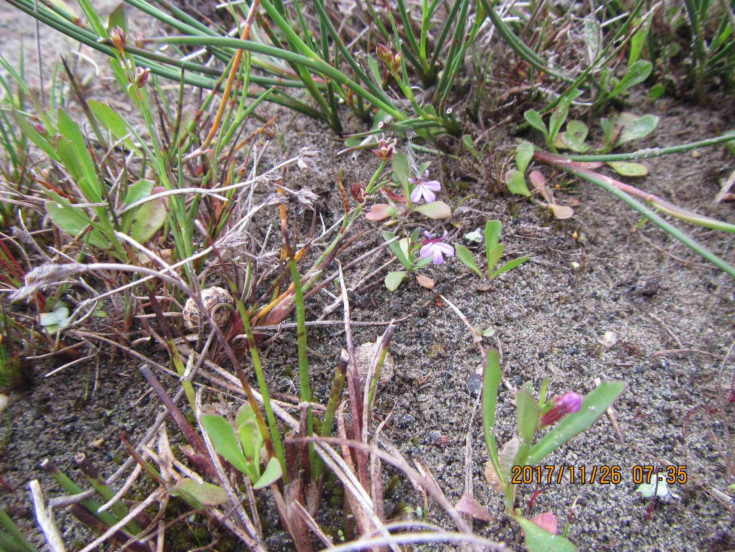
<question>Tell me the distance between the camera and the snail shell located at <210, 304>.</question>
<answer>around 135 mm</answer>
<question>The purple lobelia flower located at <561, 408> — depth?</question>
<answer>around 100 mm</answer>
<question>depth of the rounded green leaf located at <74, 221></question>
<answer>around 133 mm</answer>
<question>What's the distance to the green succulent leaf located at <577, 419> from the camera position?</question>
<answer>around 106 mm</answer>
<question>Guess how far the green leaf located at <491, 405> is from the lens.</question>
<answer>around 106 mm</answer>
